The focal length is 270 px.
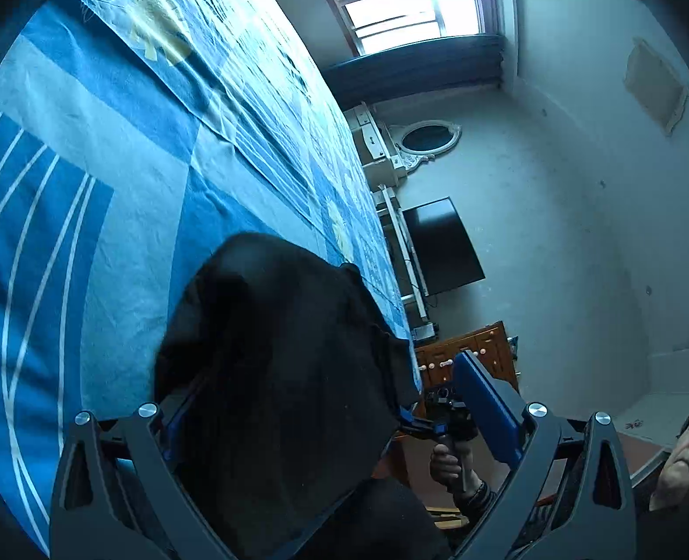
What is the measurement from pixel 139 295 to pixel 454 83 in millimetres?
3951

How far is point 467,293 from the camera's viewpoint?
2.264 meters

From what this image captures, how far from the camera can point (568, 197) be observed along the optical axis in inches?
80.88

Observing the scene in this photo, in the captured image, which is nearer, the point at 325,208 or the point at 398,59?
the point at 325,208

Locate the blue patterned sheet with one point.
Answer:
(102, 170)

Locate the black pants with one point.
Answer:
[273, 367]

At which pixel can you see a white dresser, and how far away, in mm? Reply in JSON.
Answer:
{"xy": [378, 143], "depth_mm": 2477}

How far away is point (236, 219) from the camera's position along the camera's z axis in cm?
17.3

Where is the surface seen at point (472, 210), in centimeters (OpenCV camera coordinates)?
(128.3, -69.2, 243.9)

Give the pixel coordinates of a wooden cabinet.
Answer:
(466, 350)

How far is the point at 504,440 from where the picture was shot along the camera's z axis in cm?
6.2

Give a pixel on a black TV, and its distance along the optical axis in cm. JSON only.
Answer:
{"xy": [444, 244], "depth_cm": 219.3}

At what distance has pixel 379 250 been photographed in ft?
2.986

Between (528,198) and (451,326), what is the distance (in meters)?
1.574

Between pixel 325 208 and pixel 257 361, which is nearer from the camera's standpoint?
pixel 257 361

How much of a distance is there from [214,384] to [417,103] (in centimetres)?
386.4

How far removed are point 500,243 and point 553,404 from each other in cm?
161.9

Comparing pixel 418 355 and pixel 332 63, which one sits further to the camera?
pixel 332 63

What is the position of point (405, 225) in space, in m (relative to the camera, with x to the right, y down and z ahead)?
(0.551, -0.499, 2.393)

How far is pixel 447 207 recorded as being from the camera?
7.593 ft

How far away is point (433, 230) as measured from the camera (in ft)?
7.469

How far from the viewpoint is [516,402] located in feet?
0.224
